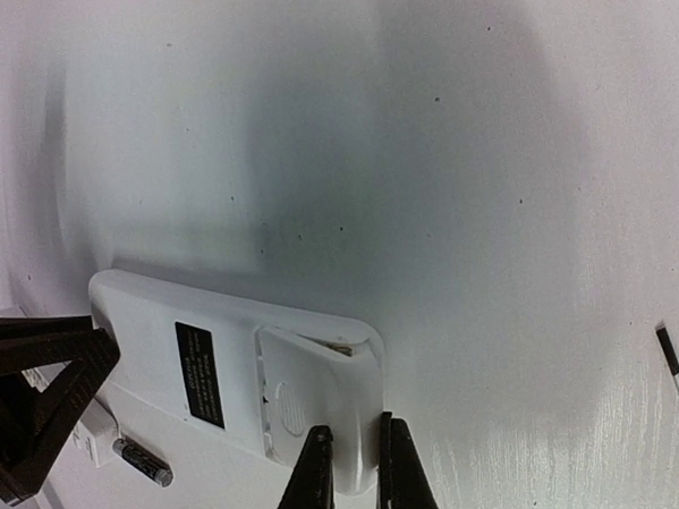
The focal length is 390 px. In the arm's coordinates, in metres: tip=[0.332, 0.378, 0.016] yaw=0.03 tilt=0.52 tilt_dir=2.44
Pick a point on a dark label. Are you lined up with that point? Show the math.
Dark label: at (195, 341)
Where the gripper would land: (352, 442)
Error right in the picture ~ -0.054 m
Error up in the picture ~ 0.019 m
Picture right, in the arm's axes = (cos(yaw), sin(yaw)) = (cos(0.03), sin(0.03)) = (1.000, 0.030)
Picture up, in the arm's axes = (-sin(yaw), cos(yaw)) = (-0.030, 1.000)
Move = error right * picture right + error up * picture up = -0.054 * (1.000, 0.030) + 0.019 * (-0.030, 1.000) = (-0.055, 0.017) m
Target = tip + move = (0.332, 0.378) + (-0.055, 0.017) = (0.277, 0.395) m
Length of the move = sqrt((-0.055)**2 + 0.017**2) = 0.058 m
Lined up (within 0.02 m)? 0.058 >= 0.02, so no
